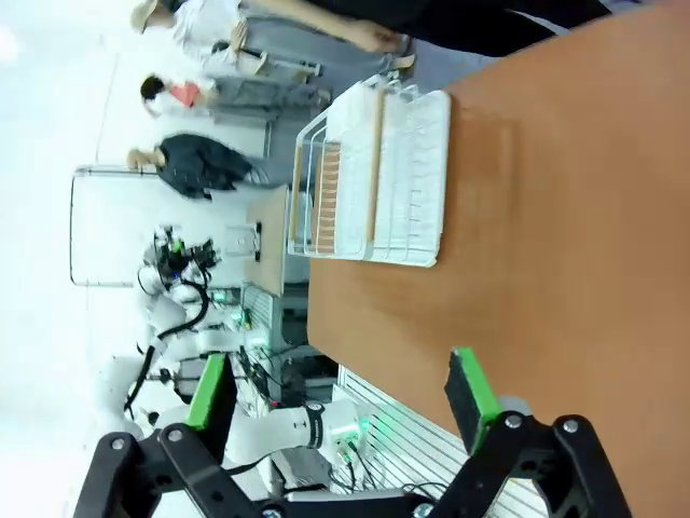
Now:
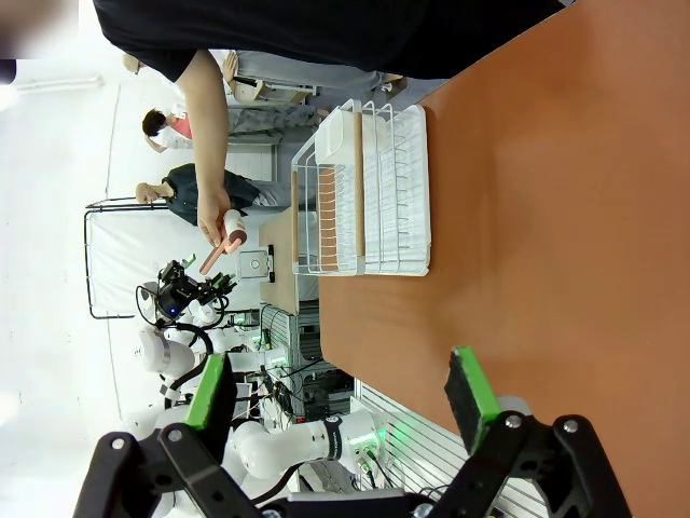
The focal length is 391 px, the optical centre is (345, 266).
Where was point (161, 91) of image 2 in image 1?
[162, 56]
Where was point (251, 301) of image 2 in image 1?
[233, 279]
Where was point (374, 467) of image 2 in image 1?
[354, 459]
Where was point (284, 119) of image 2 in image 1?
[283, 96]
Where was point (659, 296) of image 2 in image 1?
[682, 309]
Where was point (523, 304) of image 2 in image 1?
[538, 305]
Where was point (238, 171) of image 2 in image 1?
[232, 144]
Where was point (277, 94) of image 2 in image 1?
[278, 71]
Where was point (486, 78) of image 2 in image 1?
[518, 71]
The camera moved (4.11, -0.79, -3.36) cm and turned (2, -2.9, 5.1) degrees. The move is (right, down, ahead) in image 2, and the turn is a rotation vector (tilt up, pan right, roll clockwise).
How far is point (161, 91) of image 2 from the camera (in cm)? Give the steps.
In image 1: (162, 56)
Lens distortion: too large to triangulate
Estimated depth: about 283.8 cm
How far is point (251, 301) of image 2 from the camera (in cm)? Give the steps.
In image 1: (233, 279)
Lens distortion: small
Without the rotation = (233, 279) rotated by (-2, 2.9, -5.1) degrees = (256, 301)
Shift in x = 256 - 251 = 5 px, too small to triangulate
Estimated depth: about 305.8 cm
